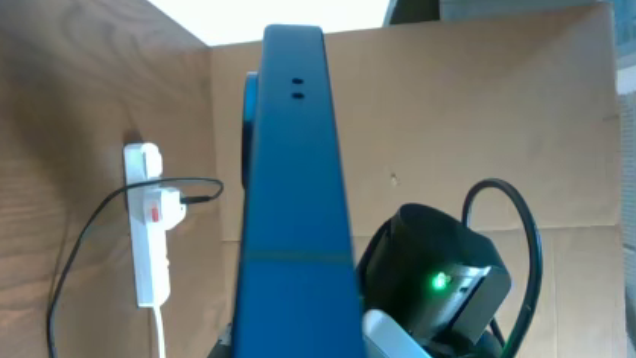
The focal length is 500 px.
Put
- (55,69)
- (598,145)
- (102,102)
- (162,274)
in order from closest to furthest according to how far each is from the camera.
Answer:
1. (55,69)
2. (102,102)
3. (162,274)
4. (598,145)

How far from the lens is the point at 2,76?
1.233 feet

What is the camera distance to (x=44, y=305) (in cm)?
41.5

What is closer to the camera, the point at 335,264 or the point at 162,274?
the point at 335,264

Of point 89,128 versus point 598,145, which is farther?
point 598,145

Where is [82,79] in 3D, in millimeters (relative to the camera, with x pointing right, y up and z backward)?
(-248, 104, -501)

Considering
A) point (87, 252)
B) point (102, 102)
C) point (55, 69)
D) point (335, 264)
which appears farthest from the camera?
point (102, 102)

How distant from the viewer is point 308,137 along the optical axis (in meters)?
0.089

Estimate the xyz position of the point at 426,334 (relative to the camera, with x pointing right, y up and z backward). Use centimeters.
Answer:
(5.6, -8.2, -26.4)

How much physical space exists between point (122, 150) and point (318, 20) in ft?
1.503

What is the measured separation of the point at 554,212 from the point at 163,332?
715 mm

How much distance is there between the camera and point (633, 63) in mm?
2443

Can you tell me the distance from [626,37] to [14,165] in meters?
3.268

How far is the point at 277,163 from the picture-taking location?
83 mm

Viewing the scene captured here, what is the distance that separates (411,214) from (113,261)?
1.301 ft

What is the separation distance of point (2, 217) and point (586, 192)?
0.925 metres

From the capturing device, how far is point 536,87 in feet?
3.050

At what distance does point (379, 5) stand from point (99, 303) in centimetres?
63.0

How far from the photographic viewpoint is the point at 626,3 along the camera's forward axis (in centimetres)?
285.8

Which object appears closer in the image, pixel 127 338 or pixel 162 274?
pixel 127 338

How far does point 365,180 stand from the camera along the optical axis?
0.959 meters

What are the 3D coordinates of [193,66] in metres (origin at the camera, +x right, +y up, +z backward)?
(-0.230, 0.208, -0.899)

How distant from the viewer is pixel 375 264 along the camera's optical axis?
11.07 inches
